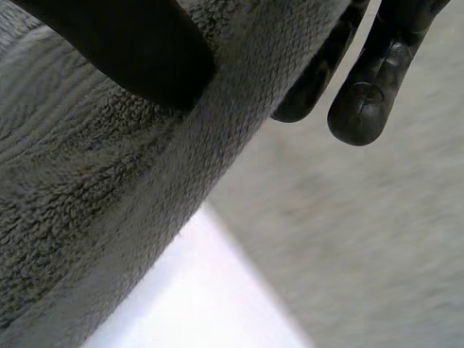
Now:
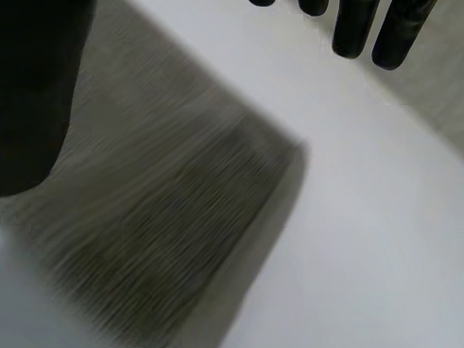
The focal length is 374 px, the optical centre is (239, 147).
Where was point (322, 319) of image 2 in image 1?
out of view
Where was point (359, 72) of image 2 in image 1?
[217, 250]
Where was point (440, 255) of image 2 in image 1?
out of view
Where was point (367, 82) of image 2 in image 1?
[221, 264]
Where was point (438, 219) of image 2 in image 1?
out of view
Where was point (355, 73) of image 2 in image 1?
[211, 253]
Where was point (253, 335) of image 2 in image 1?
out of view
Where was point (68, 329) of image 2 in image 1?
out of view
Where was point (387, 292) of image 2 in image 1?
out of view
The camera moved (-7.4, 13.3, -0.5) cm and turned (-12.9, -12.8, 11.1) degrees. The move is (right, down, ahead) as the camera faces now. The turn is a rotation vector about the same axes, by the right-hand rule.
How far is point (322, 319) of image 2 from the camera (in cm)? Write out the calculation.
In image 1: out of view, so can't triangulate
Estimated depth ≈ 24.4 cm
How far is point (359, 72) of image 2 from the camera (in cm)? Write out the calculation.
In image 1: (217, 250)
Lens distortion: small
With the camera's turn undone = (217, 250) rotated by (12.9, 12.8, -11.1) degrees = (312, 159)
Parallax in y = 159 − 72 = 87 px
Pixels from centre = 159 − 147 = 12 px
Depth = (focal length × move down − pixels from centre × move ahead) ÷ parallax = (374 × 13.3 − 12 × (-0.5)) ÷ 87 = (4974.2 − (-6)) ÷ 87 = 4980.2 ÷ 87 = 57.2 cm
